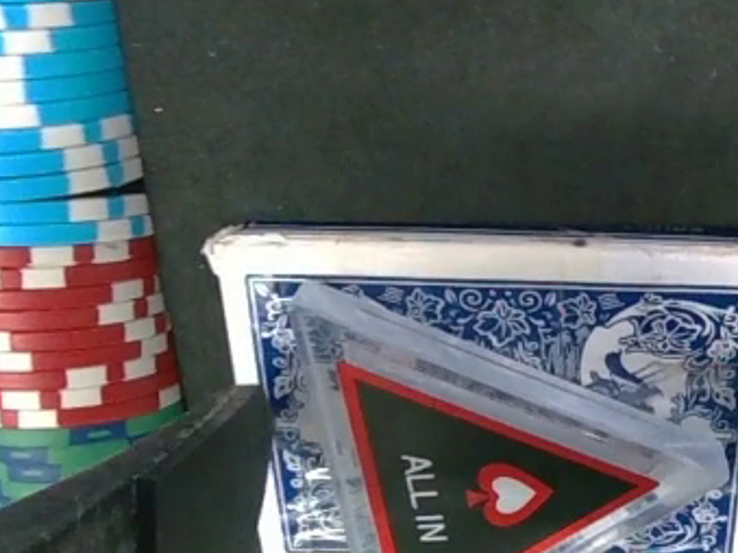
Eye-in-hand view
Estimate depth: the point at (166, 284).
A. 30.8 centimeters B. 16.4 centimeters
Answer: B. 16.4 centimeters
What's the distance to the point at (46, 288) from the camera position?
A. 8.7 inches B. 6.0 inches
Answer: B. 6.0 inches
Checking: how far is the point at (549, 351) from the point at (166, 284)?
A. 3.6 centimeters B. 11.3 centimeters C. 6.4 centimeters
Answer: C. 6.4 centimeters
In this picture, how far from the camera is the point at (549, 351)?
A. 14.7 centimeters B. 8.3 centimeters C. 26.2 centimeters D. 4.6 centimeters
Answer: A. 14.7 centimeters
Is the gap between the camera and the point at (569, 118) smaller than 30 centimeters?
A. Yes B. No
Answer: A. Yes
